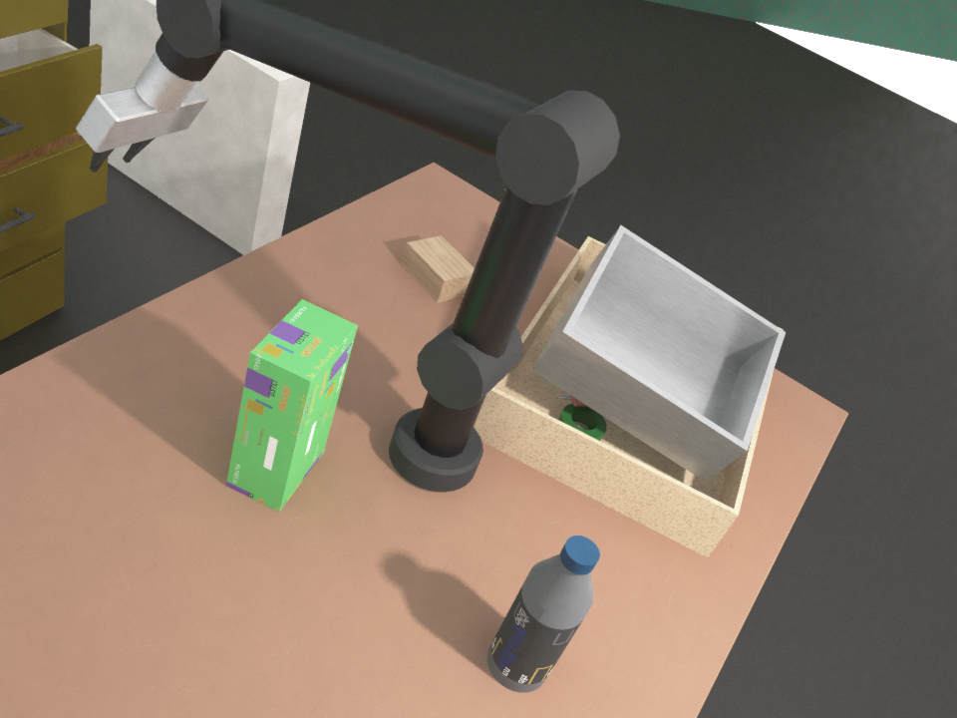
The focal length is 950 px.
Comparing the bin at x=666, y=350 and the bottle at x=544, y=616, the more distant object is the bin.
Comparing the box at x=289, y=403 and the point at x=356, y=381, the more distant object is the point at x=356, y=381.
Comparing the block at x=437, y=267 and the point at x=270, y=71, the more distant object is the point at x=270, y=71.
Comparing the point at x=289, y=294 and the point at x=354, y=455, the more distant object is the point at x=289, y=294.
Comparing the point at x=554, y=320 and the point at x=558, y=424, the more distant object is the point at x=554, y=320.
